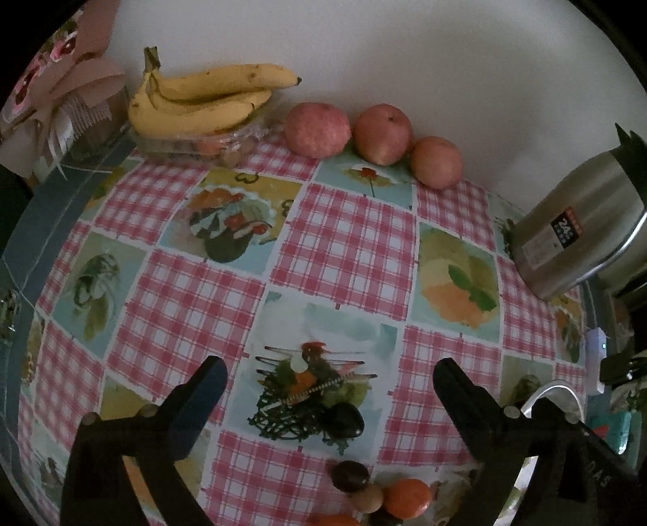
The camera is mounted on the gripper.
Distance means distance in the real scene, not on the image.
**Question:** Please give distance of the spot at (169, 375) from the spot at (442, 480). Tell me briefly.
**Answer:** Around 0.253 meters, point to point.

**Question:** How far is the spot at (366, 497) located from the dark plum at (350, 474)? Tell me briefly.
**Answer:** Best guess: 0.025 meters.

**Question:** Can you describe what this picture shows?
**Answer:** Black gripper fingers reach over a table with a pink checked, picture-patterned cloth, with fruit, bananas in a clear container and a metal jug on it.

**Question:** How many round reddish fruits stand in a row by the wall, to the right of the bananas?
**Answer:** There are three round reddish fruits in the row.

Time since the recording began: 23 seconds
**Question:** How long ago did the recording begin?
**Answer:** 23 seconds ago

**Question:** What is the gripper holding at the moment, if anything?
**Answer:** Nothing

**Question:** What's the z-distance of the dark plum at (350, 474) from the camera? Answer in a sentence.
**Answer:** It's 0.136 meters away.

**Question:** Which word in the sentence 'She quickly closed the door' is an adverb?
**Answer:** The adverb is 'quickly'.

